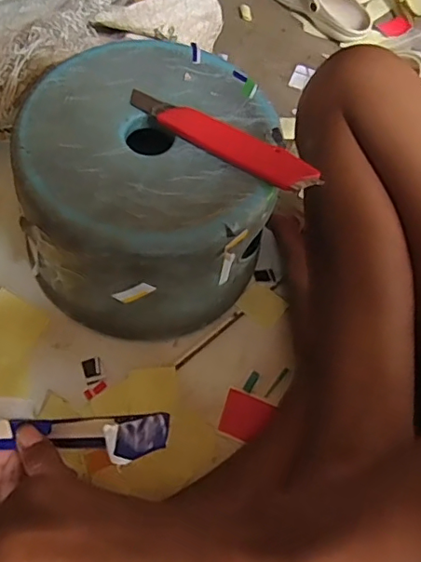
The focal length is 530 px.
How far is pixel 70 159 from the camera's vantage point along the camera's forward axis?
404mm

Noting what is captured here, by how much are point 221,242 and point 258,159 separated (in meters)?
0.076

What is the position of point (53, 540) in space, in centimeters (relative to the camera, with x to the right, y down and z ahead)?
(-4.6, 7.3, 16.1)

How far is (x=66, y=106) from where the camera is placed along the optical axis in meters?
0.424

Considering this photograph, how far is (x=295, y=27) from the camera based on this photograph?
37.10 inches

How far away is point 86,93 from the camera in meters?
0.435

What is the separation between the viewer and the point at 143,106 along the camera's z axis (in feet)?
1.439

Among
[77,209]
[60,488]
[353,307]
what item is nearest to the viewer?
[60,488]

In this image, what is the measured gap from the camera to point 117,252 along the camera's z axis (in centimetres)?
38.4

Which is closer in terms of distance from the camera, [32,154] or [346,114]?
[32,154]

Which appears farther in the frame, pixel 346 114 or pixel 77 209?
pixel 346 114

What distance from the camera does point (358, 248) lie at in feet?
1.645

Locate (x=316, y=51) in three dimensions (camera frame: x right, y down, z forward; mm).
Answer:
(186, -408, 903)

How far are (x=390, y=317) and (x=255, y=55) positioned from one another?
1.894ft

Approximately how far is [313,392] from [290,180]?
179mm

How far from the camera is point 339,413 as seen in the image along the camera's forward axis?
1.436 feet

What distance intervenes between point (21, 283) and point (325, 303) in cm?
29.9

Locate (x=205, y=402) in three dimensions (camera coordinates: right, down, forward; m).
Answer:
(-0.007, 0.108, 0.510)

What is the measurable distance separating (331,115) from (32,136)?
0.289 m

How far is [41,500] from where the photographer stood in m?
0.176

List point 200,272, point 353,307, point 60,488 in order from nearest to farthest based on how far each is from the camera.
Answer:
point 60,488 → point 200,272 → point 353,307

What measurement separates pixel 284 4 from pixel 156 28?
438mm
